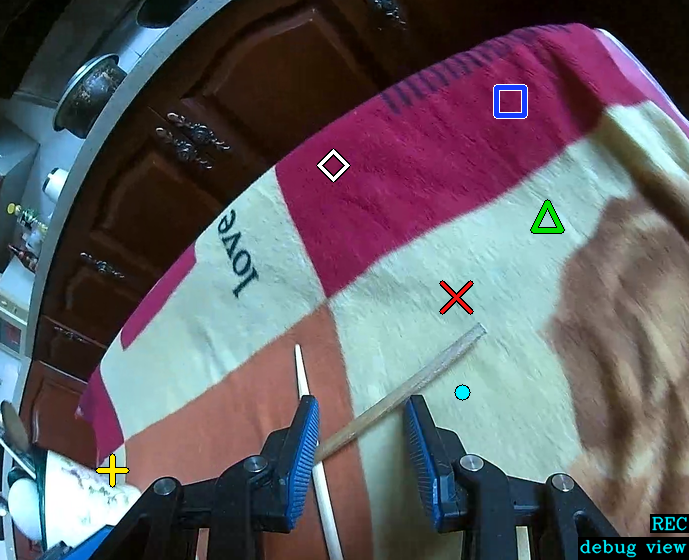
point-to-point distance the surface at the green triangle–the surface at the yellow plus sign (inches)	21.2
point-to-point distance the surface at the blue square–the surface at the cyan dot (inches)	6.0
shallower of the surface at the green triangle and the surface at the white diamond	surface at the green triangle
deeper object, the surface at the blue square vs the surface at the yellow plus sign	surface at the yellow plus sign
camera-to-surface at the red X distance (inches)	5.1
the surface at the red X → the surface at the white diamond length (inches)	4.0
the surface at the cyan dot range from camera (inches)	4.3
